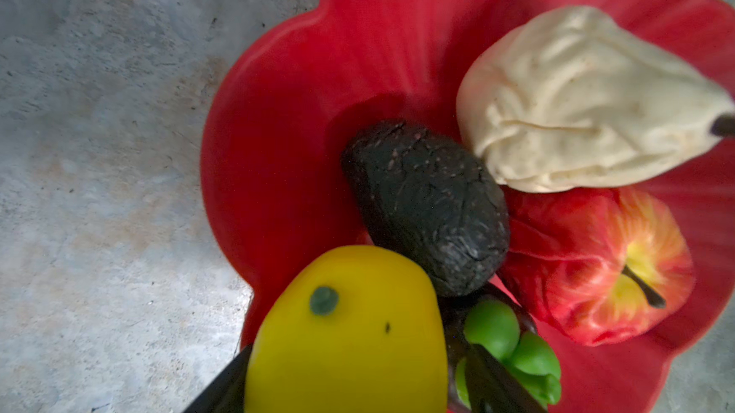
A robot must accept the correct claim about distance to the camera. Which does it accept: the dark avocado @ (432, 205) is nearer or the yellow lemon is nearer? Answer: the yellow lemon is nearer
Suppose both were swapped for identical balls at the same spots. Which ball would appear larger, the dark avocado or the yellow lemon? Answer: the yellow lemon
